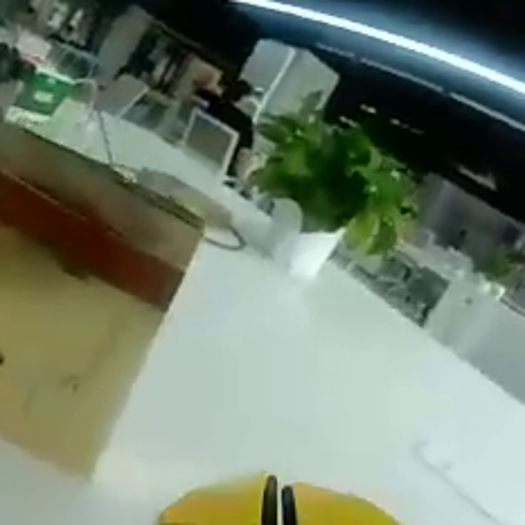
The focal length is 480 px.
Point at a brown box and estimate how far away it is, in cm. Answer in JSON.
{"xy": [64, 260], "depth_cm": 20.6}
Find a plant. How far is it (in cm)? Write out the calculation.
Location: (325, 167)
Edge pixels: (267, 119), (397, 237)
Span in the image = √((397 - 267)² + (237 - 119)²) = 176 px
Physical span ≈ 34.6 cm
Distance from the camera = focal length · physical span / span in the image = 480 · 34.6 / 176 = 94.4 cm
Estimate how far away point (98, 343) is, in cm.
21.9
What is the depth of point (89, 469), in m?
0.240
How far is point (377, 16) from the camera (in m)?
4.430
